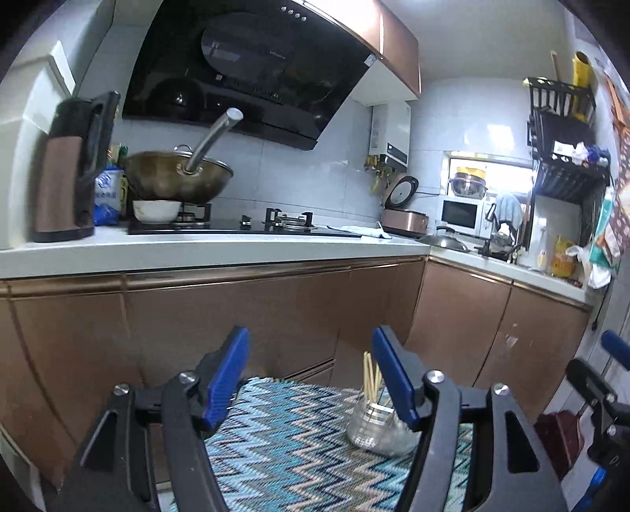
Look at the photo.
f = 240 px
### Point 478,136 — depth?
Approximately 48.6 inches

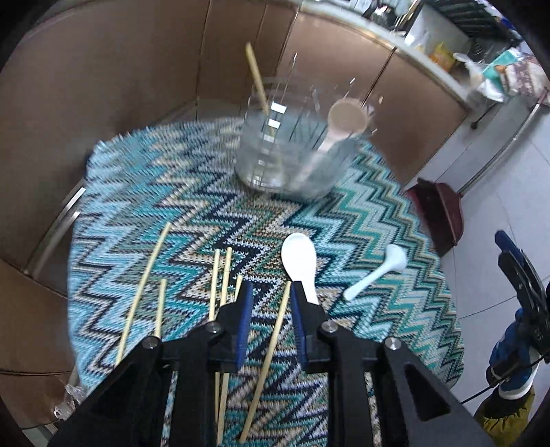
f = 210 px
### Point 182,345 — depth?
Approximately 2.6 inches

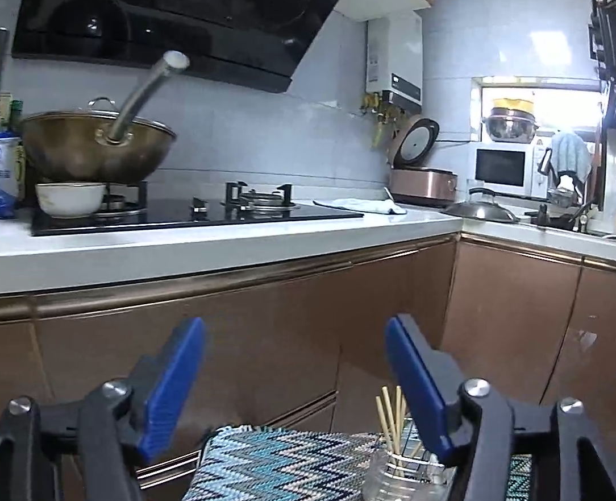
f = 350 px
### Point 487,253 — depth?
Approximately 41.5 inches

